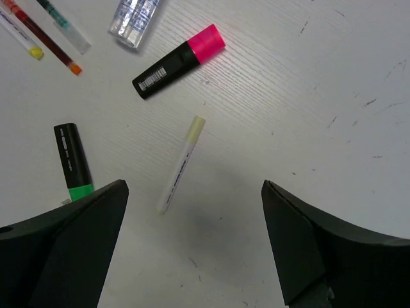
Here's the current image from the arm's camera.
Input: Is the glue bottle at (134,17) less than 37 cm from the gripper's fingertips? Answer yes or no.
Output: yes
